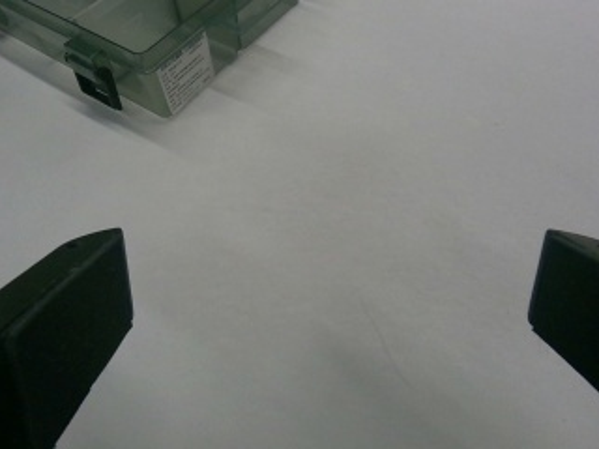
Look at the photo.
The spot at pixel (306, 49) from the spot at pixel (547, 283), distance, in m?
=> About 0.197 m.
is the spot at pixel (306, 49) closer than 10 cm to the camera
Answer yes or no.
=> No.
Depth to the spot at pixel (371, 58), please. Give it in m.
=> About 0.233 m.
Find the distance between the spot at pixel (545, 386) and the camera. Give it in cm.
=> About 14.6 cm.
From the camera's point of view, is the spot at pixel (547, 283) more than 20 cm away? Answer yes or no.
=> No.
